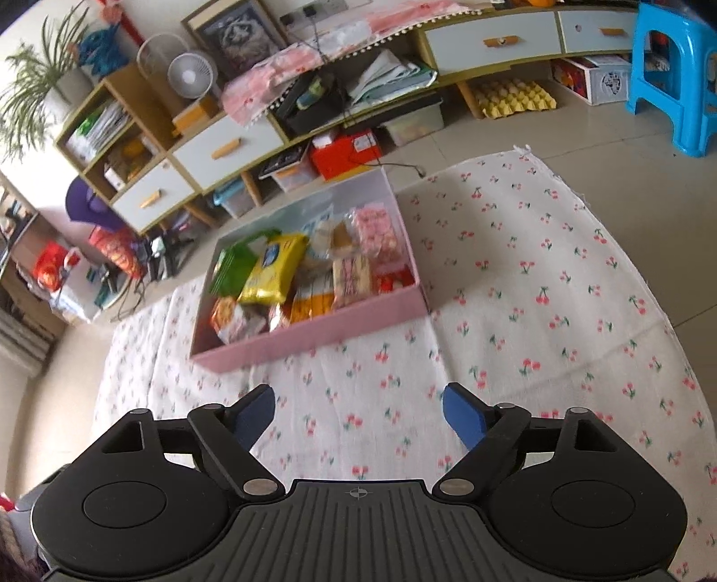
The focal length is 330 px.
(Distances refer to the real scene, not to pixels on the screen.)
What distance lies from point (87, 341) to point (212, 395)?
1792 mm

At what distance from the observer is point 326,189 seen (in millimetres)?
400

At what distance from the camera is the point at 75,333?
1615 millimetres

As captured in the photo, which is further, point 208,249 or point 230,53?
point 208,249

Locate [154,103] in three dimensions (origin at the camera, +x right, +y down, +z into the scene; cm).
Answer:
(-74.1, -74.5, 87.1)

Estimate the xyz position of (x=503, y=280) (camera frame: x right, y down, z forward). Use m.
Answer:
(0.130, -0.026, 0.282)

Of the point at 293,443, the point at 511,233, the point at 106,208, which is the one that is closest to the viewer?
the point at 293,443

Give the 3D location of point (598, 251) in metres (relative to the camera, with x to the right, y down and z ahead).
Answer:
(0.215, -0.052, 0.243)

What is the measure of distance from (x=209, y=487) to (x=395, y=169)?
106.7cm

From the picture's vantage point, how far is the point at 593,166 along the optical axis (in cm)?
69.8

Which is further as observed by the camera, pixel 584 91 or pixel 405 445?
pixel 584 91

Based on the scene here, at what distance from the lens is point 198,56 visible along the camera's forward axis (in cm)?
76.6

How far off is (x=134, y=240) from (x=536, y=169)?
1.563m

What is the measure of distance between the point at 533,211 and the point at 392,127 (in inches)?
34.19

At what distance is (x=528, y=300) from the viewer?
0.261m

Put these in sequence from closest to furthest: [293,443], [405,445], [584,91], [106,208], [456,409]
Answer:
[456,409] < [405,445] < [293,443] < [584,91] < [106,208]

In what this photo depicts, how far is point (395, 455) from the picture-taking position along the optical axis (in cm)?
23.9

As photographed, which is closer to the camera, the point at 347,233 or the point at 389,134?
the point at 347,233

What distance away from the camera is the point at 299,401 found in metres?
0.300

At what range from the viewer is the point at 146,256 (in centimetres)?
123.6

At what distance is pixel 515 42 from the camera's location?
27.88 inches

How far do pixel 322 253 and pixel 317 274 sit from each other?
0.022 meters

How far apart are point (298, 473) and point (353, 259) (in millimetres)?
192
